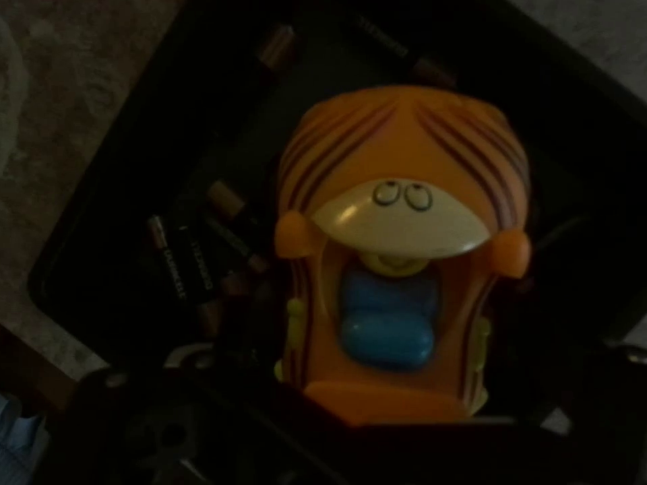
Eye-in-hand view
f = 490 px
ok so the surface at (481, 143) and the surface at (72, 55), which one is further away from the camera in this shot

the surface at (72, 55)

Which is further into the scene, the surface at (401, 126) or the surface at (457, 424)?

the surface at (401, 126)

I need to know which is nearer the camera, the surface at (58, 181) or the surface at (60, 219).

the surface at (60, 219)

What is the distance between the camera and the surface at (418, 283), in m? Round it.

0.16 m

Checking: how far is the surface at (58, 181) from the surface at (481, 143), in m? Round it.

0.18 m

